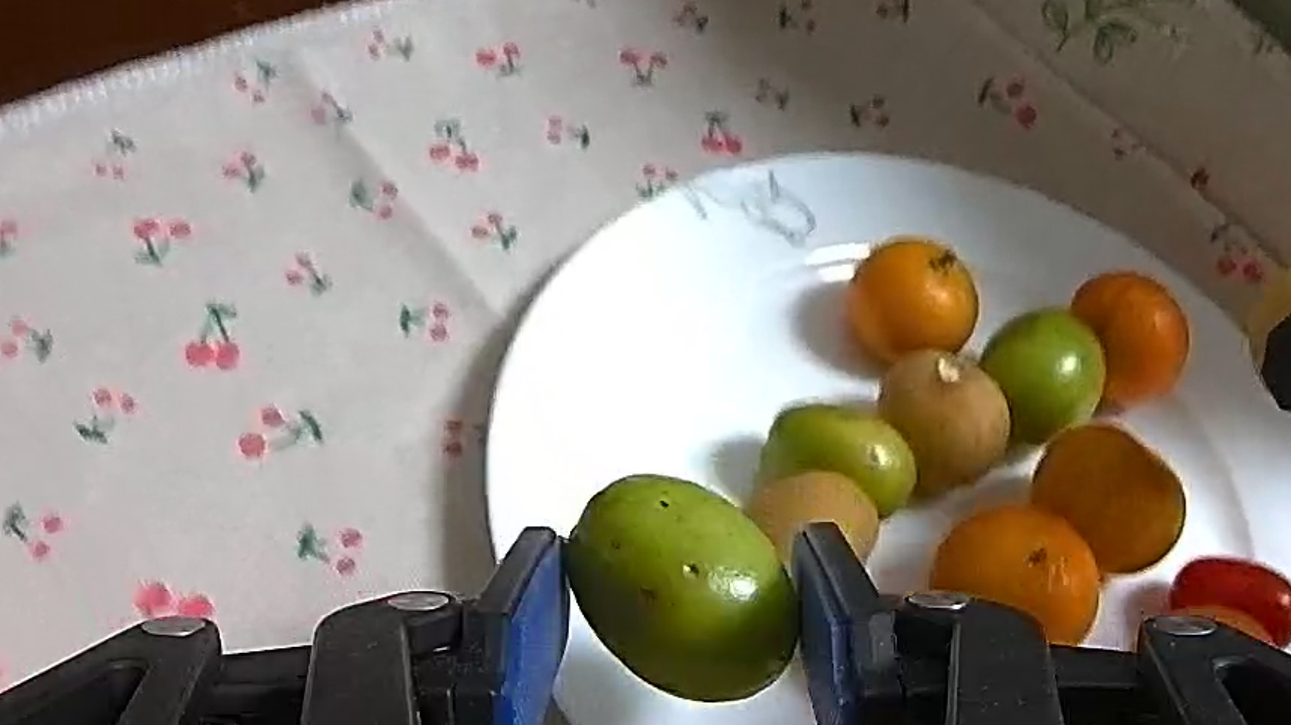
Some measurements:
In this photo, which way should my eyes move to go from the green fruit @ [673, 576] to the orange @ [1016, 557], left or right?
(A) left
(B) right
(B) right
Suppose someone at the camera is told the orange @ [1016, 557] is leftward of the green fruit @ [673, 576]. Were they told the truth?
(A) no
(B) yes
(A) no
